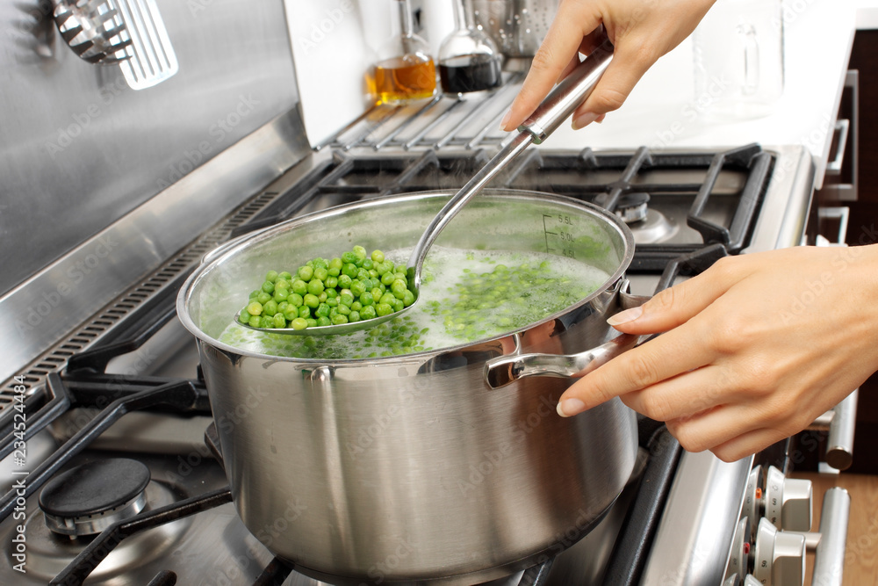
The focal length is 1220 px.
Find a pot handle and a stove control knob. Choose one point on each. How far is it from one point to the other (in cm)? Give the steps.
Pot handle: pixel (562, 362), depth ≈ 61.3 cm
Stove control knob: pixel (788, 501), depth ≈ 77.2 cm
Offset in the image plane ≈ 18.6 cm
Depth offset = 77.2 - 61.3 = 15.9 cm
Total distance = sqrt(offset in the image plane^2 + depth offset^2) = sqrt(18.6^2 + 15.9^2) = 24.5 cm
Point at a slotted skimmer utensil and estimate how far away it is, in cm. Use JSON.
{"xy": [491, 170], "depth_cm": 79.3}
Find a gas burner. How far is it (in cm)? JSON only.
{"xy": [94, 496], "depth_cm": 74.6}
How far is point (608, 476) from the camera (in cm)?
67.9
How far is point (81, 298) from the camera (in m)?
0.959
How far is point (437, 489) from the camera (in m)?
0.629
